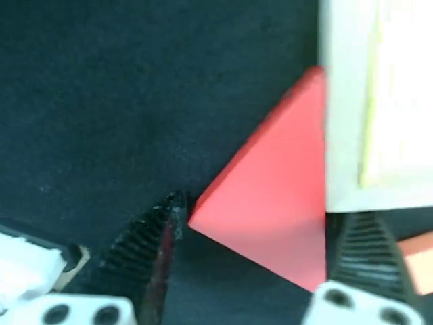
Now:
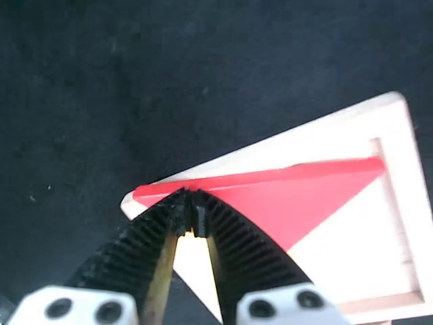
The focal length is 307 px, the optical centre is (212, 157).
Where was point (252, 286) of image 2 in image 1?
on the gripper
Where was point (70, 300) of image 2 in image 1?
on the gripper
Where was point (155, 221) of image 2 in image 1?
on the gripper
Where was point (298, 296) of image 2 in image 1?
on the gripper
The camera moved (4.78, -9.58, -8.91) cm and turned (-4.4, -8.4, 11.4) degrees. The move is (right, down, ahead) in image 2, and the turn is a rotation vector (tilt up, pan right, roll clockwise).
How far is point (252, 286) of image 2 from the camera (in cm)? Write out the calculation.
Same point in image 1: it moves with the camera, so can't triangulate
Estimated depth: about 8.2 cm
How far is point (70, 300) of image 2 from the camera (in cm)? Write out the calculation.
Same point in image 1: it moves with the camera, so can't triangulate
Estimated depth: about 7.4 cm
